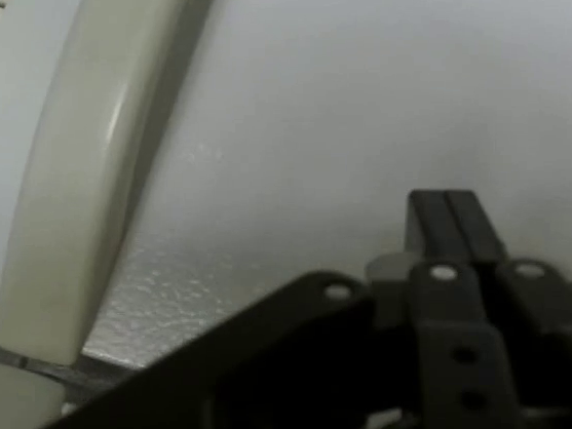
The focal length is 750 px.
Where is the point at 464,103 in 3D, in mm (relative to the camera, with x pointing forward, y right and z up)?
(229, 55, 34)

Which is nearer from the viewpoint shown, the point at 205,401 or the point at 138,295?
the point at 205,401

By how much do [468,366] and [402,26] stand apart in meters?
0.157

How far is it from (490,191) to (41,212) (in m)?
0.131

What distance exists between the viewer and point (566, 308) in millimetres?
117

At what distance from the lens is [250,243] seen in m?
0.233

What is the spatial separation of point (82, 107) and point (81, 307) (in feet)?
0.192

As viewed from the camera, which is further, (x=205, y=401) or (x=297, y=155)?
(x=297, y=155)

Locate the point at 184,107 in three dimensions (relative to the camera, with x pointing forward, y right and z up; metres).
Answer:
(0.238, -0.032, 0.034)

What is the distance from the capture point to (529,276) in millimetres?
126

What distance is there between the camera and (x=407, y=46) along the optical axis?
0.231 m

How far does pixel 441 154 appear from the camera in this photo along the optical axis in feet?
0.751

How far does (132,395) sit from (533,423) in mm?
50

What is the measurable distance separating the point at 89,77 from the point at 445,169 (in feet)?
0.354

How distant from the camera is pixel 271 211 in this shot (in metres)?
0.233

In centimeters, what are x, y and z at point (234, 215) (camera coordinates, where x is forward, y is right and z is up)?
(23.4, -1.6, 0.0)

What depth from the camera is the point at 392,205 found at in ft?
0.753

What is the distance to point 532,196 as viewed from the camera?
22.6 cm

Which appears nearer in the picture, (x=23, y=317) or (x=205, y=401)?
(x=205, y=401)

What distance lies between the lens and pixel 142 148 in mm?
231
